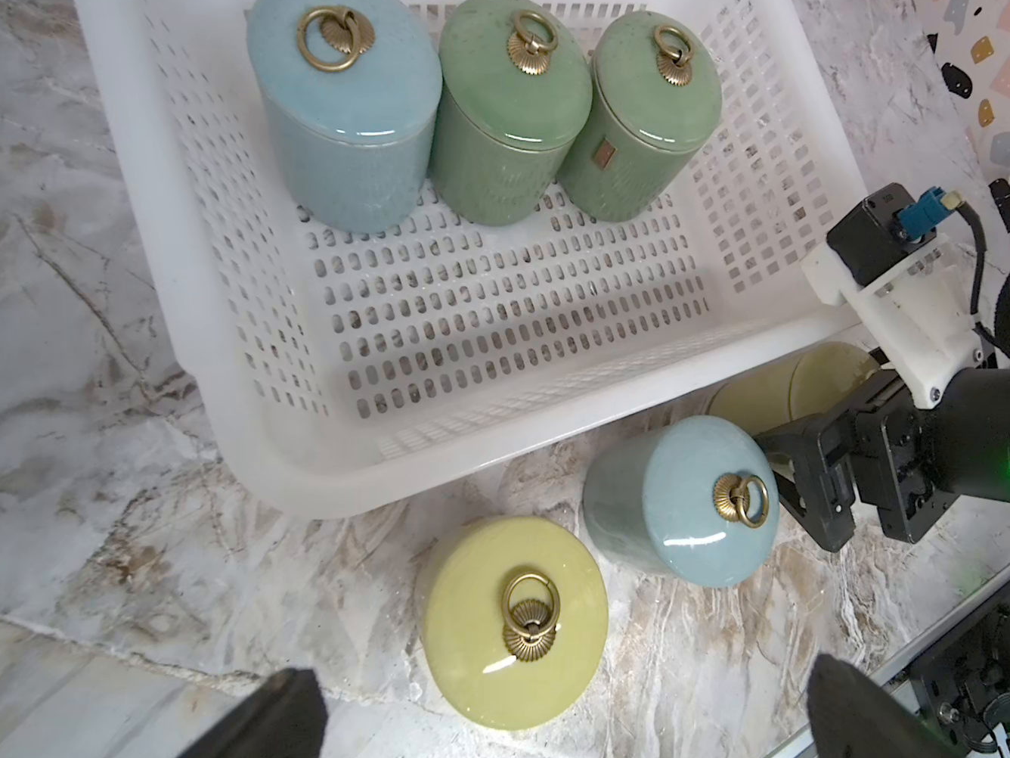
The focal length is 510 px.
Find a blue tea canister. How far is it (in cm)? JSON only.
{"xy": [345, 60], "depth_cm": 20.9}
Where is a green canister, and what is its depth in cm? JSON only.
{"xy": [658, 85], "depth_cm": 27.0}
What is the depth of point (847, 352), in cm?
29.3
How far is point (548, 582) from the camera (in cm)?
20.4
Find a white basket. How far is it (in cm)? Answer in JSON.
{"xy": [390, 359], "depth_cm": 28.9}
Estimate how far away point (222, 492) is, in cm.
25.5
